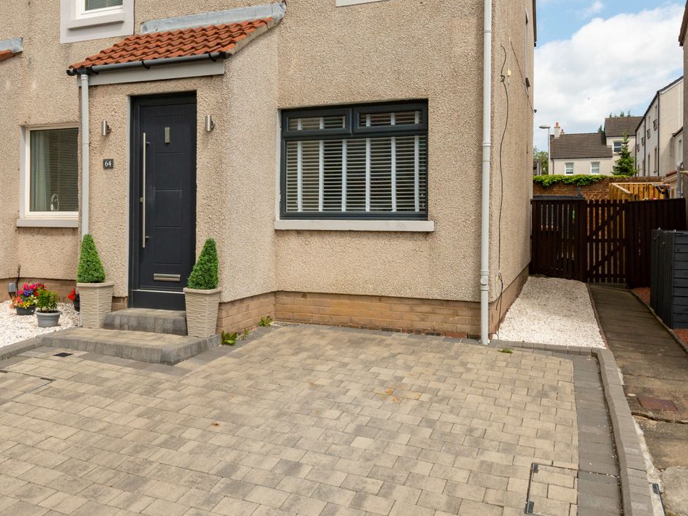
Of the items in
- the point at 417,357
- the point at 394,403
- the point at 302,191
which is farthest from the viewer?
the point at 302,191

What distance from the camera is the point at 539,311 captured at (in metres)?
10.3

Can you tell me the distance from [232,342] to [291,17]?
4258 millimetres

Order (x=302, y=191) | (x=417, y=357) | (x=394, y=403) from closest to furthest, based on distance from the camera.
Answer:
(x=394, y=403) < (x=417, y=357) < (x=302, y=191)

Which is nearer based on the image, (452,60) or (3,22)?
(452,60)

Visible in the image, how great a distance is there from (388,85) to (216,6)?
107 inches

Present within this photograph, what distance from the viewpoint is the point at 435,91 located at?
7731mm

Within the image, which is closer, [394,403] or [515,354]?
[394,403]

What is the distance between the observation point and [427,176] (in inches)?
312

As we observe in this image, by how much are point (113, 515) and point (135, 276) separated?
4.32m

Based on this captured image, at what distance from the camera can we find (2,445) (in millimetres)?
4591

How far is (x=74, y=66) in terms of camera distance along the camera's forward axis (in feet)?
25.2

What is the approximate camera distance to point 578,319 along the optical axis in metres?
9.96

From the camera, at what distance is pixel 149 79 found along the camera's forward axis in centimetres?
744

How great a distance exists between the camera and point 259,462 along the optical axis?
4.52 meters

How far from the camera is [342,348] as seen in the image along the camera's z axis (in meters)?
7.37

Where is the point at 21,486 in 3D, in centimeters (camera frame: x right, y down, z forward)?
(-208, 146, 404)

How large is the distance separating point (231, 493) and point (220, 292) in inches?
131

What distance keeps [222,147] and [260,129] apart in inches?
36.3

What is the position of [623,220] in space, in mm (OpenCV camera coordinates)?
(6007, -925, 14921)

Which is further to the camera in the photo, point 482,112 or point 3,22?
point 3,22

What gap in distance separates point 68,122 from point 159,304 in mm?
3706

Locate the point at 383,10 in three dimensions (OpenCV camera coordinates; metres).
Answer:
(0.47, -3.11, 7.79)
